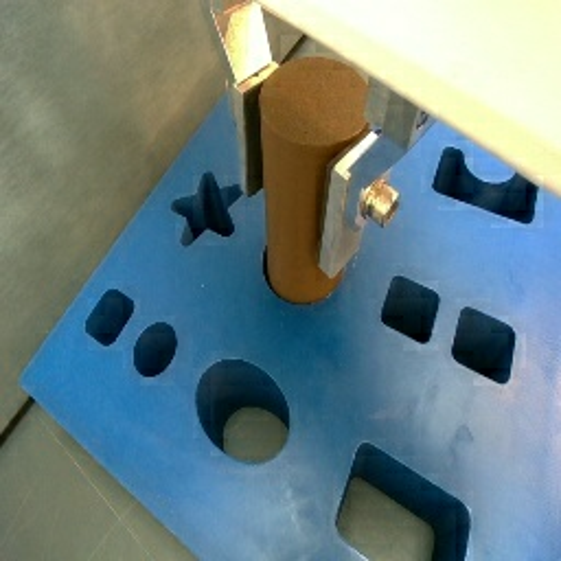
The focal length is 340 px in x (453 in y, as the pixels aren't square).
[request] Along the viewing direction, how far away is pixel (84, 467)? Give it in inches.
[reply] about 7.8in
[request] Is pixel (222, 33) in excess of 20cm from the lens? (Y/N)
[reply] N
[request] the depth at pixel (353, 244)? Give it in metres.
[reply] about 0.142m
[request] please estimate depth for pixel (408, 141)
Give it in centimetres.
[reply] about 9.7cm
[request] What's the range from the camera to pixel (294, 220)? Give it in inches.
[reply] about 5.5in
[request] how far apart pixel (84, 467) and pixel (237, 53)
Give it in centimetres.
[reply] about 18.8cm
